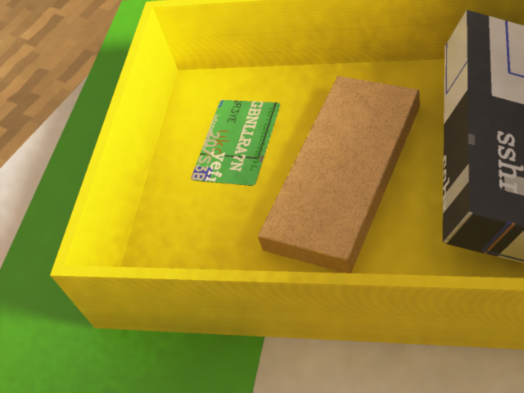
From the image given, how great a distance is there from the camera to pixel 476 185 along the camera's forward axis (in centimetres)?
45.0

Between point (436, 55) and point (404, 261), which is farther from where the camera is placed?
point (436, 55)

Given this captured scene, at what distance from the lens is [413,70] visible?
61.2cm

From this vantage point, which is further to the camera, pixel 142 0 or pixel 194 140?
pixel 142 0

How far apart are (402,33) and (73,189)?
0.969ft

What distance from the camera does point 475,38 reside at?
1.714 ft

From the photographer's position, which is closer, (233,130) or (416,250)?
(416,250)

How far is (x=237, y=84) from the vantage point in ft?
2.113

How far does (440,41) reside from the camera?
0.598 meters

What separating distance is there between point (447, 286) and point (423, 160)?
0.537 feet

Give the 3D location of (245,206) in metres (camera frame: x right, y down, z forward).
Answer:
(-0.013, 0.008, 0.565)

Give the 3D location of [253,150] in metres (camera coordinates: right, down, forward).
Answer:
(-0.007, -0.037, 0.595)

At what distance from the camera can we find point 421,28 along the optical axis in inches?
23.23

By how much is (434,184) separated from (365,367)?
147 mm

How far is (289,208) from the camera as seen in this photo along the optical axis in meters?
0.530

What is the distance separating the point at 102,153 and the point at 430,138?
0.244 metres

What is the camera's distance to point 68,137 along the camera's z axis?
0.652m

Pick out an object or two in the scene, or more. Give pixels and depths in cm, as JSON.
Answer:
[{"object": "box", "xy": [341, 174], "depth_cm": 53.8}]
